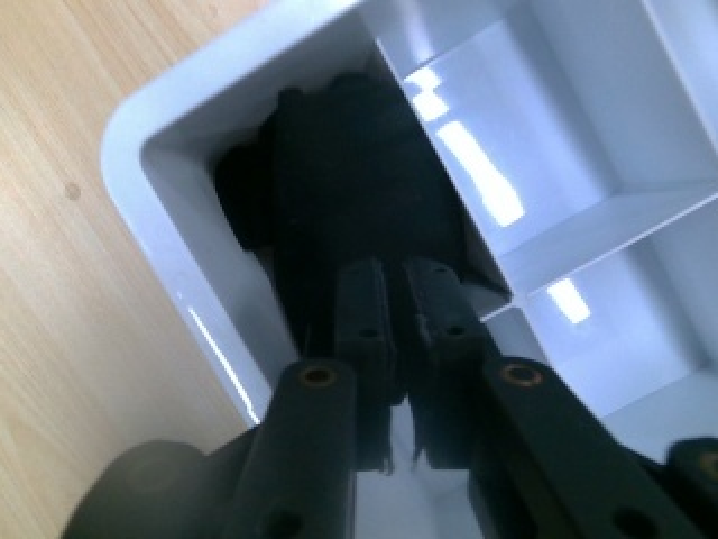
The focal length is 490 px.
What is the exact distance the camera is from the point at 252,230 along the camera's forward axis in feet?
0.434

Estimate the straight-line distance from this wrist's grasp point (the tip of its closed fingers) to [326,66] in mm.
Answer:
57

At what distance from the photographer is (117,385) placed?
193mm

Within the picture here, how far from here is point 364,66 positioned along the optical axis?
0.132 m

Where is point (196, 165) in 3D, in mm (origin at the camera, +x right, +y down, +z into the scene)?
(-43, -27, 126)

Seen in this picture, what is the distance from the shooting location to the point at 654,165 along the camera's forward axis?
0.147 metres

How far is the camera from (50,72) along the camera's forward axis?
0.575 feet

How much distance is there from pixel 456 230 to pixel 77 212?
149 mm

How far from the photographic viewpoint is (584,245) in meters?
0.137

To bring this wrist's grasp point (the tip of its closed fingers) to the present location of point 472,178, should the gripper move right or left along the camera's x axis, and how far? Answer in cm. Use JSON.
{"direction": "right", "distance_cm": 3.4}

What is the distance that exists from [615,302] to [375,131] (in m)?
0.116

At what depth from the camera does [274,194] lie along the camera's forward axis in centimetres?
12.1

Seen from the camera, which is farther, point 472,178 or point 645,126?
point 472,178

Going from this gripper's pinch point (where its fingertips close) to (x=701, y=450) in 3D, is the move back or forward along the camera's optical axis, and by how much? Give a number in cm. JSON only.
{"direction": "back", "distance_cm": 5.6}

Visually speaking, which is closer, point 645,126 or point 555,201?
point 645,126

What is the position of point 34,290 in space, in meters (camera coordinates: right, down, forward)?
(-0.128, 0.008, 0.188)

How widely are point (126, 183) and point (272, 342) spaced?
0.045 meters

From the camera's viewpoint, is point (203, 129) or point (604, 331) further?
point (604, 331)

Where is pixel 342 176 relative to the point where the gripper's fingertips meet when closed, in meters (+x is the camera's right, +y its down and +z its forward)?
(-0.011, -0.028, 0.003)

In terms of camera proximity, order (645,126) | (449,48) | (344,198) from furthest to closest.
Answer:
1. (449,48)
2. (645,126)
3. (344,198)

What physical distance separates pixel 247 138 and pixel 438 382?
92mm

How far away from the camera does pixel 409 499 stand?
162mm

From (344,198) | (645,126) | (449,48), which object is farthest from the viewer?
(449,48)

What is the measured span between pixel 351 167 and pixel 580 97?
0.318 feet

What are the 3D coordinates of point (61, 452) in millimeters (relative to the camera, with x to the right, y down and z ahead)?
(-123, 76, 198)

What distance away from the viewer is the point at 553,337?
18.2 centimetres

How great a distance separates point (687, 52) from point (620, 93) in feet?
0.150
